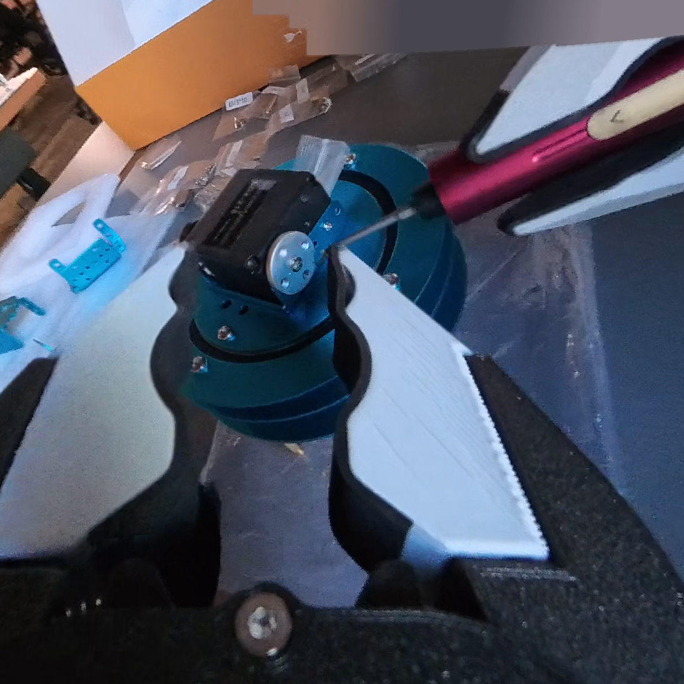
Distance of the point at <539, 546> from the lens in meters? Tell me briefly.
0.070 metres.
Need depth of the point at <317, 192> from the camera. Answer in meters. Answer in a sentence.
The depth is 0.162 metres.
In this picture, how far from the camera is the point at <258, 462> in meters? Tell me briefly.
Roughly 0.231 metres from the viewpoint.
